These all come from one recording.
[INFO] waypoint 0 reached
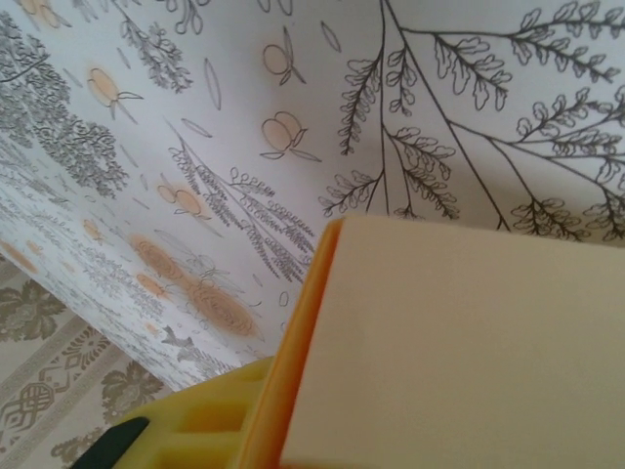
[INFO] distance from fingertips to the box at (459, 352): 4.5 centimeters
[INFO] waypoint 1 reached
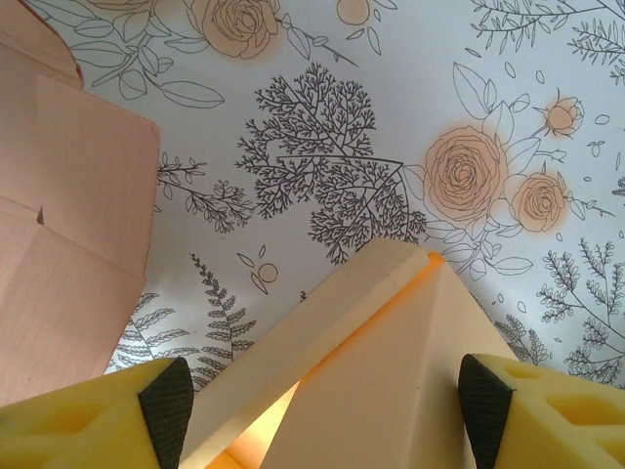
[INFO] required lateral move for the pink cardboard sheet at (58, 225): Left
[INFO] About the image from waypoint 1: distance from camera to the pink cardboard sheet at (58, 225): 10.9 centimeters
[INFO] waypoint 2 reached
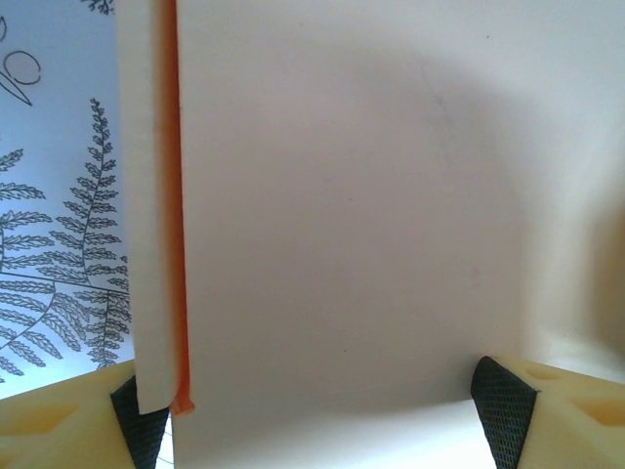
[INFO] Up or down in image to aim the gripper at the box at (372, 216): Up
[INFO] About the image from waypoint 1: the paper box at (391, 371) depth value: 9.1 centimeters
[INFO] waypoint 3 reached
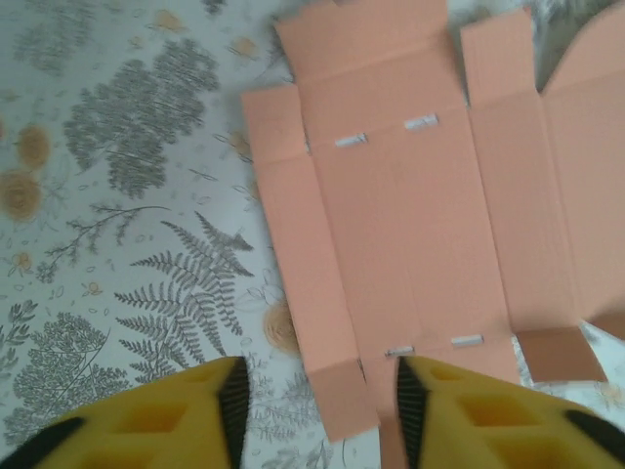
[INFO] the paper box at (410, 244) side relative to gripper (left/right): Right
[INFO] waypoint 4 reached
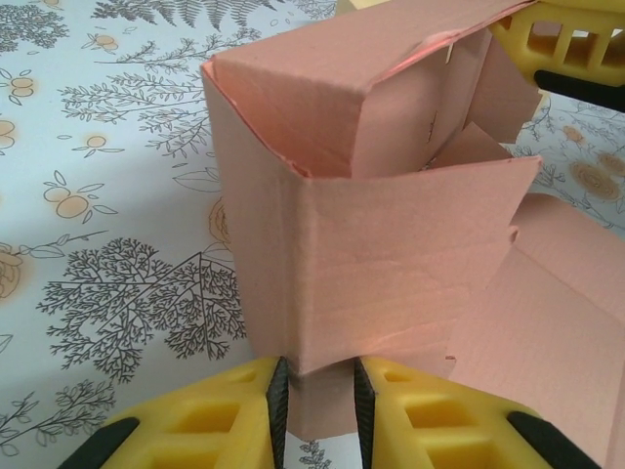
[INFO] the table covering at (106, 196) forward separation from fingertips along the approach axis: 9.4 centimeters
